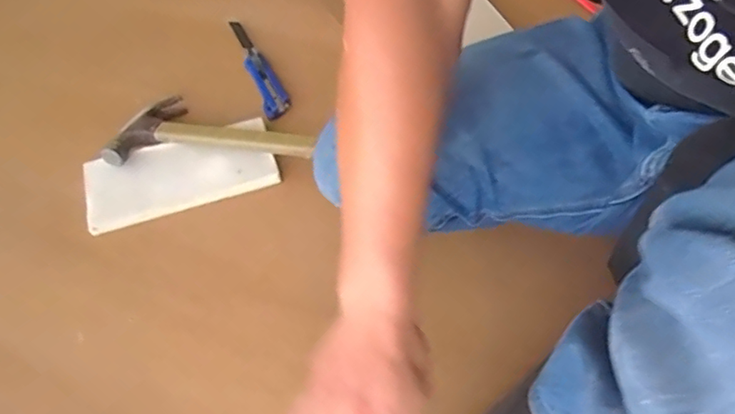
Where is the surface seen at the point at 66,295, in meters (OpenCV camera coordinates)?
(-0.383, 0.113, 0.710)

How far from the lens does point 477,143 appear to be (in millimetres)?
507

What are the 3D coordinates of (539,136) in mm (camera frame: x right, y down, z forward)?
(153, -63, 496)

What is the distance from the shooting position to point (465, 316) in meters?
0.637

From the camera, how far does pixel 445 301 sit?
2.106 ft

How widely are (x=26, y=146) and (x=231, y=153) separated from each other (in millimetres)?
477

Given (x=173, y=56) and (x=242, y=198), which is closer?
(x=242, y=198)

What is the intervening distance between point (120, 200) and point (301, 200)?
8.46 inches

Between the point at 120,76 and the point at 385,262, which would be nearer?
the point at 385,262

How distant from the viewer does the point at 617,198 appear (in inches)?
17.81

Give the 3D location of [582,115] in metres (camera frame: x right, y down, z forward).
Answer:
(0.187, -0.079, 0.483)

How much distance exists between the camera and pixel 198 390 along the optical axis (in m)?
0.596

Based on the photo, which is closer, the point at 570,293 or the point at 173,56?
the point at 570,293

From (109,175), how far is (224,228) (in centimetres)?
15.4

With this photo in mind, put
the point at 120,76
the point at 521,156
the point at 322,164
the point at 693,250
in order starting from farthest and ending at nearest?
the point at 120,76 → the point at 322,164 → the point at 521,156 → the point at 693,250

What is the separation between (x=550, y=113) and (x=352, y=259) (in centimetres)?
22.8

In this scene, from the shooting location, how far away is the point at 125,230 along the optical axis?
66.8 centimetres

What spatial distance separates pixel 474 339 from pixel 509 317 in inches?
1.88

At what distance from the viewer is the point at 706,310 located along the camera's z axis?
5.36 inches

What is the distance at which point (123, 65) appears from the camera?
3.196 feet

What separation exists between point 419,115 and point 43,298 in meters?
0.562

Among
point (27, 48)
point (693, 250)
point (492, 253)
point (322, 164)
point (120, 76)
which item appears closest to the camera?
point (693, 250)

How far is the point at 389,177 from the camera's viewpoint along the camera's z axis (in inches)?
15.66
